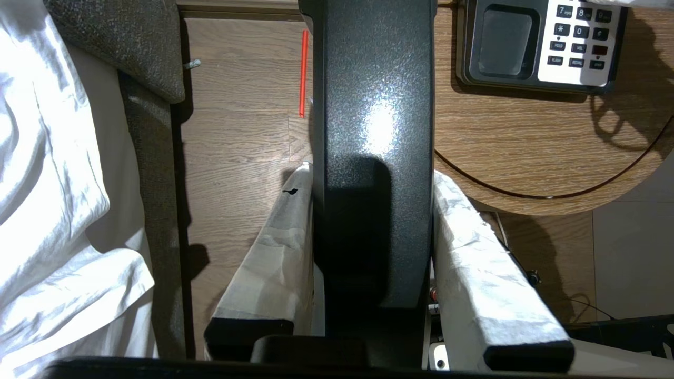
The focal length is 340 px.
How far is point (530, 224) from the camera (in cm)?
103.8
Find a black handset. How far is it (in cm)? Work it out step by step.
Pixel: (371, 105)
Edge pixels: (313, 183), (432, 183)
Apparent size = 432 − 313 = 119 px
Actual size ≈ 3.1 cm
Depth = focal length × actual size ÷ apparent size = 340 × 3.1 ÷ 119 = 8.9 cm
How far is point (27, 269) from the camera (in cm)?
27.4
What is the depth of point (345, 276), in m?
0.090
